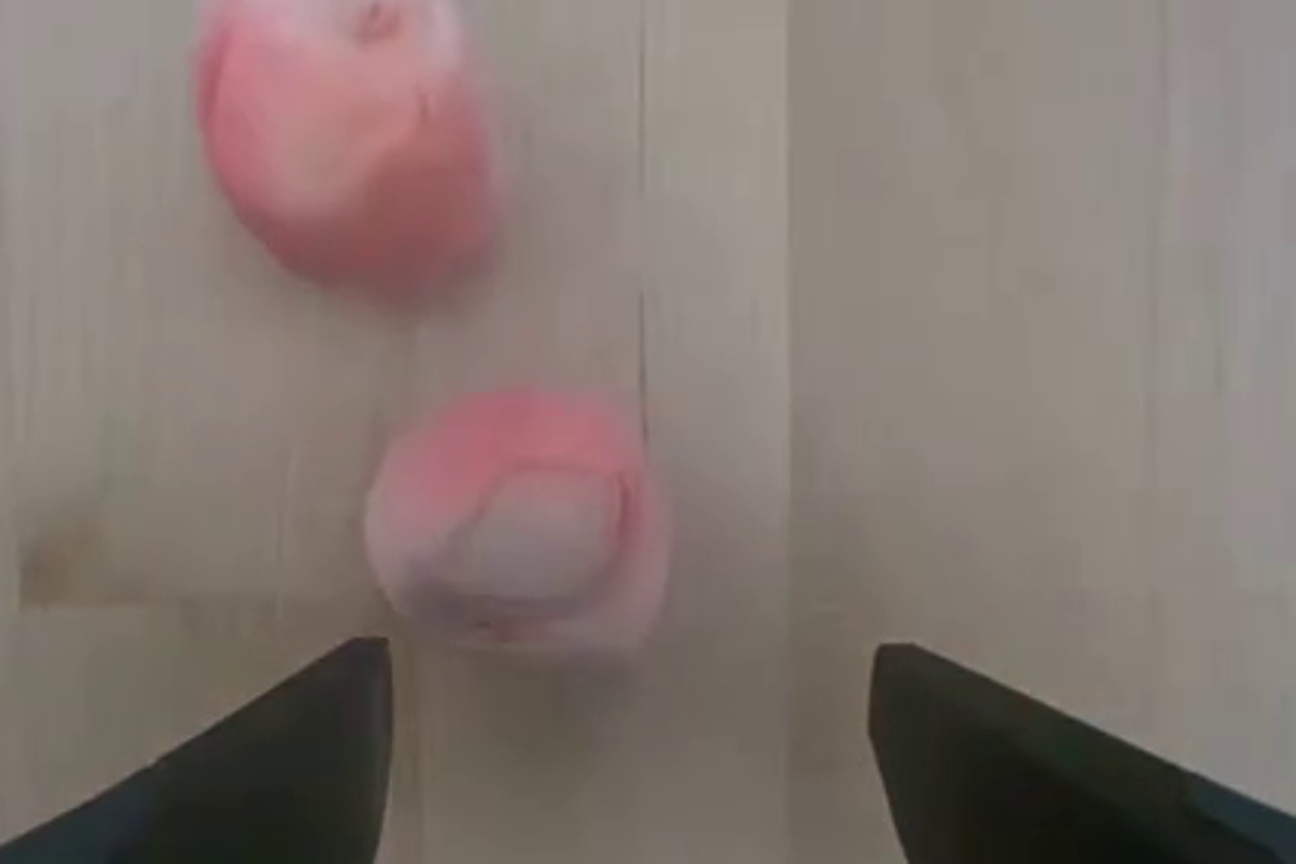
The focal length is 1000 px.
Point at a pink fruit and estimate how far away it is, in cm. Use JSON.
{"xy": [516, 522], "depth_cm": 9.4}
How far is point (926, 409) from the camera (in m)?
0.123
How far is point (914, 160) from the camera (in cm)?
12.2
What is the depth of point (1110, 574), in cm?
12.6
